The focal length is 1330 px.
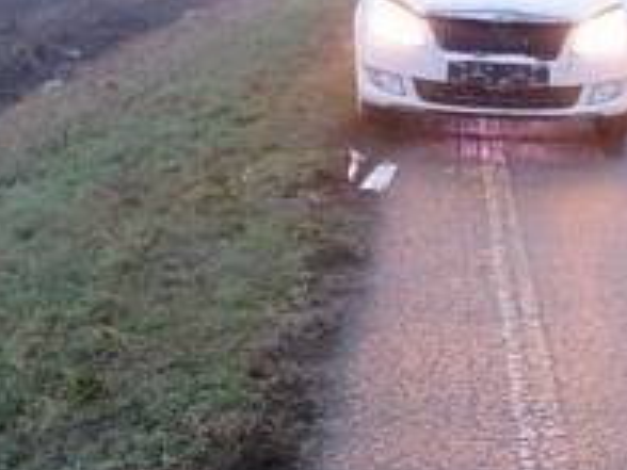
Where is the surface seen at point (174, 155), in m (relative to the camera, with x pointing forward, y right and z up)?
(9.34, -0.91, 0.53)

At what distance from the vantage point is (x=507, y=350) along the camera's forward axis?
5.04 meters

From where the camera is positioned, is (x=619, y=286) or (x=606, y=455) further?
(x=619, y=286)

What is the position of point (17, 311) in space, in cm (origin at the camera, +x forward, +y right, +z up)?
(616, -127, -34)

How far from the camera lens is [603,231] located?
670 cm

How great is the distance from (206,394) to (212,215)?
109 inches

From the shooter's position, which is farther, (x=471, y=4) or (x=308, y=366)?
(x=471, y=4)

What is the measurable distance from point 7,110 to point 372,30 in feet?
19.6

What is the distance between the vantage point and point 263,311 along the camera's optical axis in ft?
18.0

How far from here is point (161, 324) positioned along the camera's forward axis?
216 inches

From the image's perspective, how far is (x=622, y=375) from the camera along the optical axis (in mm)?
4726

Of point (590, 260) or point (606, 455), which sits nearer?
point (606, 455)

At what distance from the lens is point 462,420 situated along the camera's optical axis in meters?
4.38

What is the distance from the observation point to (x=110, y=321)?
566cm

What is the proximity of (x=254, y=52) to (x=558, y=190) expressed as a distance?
23.7ft

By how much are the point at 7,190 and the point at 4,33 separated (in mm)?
10082

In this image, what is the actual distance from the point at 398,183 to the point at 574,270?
203cm

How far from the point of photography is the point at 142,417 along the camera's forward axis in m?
4.48

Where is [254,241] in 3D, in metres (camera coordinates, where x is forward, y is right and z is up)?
(6.59, -0.27, -0.03)

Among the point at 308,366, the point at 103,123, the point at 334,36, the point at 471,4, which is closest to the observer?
the point at 308,366

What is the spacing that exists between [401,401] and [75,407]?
3.60 ft

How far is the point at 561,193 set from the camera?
758 cm

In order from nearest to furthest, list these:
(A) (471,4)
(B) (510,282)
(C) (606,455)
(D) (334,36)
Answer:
(C) (606,455) < (B) (510,282) < (A) (471,4) < (D) (334,36)
